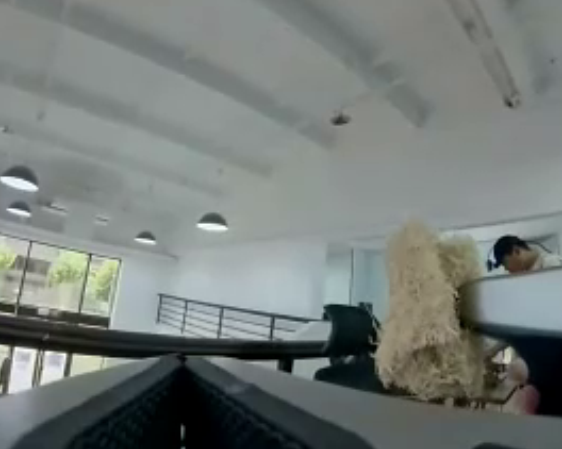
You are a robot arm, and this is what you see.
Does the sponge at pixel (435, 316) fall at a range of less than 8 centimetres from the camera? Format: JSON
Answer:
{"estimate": false}
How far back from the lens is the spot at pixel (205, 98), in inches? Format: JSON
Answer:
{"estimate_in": 173.5}
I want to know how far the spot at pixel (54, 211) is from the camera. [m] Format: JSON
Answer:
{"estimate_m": 5.300}
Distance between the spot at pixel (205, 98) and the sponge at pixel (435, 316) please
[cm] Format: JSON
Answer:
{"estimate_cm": 479.9}
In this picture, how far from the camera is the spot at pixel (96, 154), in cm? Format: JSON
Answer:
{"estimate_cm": 513.0}
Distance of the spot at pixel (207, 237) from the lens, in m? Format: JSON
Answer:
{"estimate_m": 6.665}
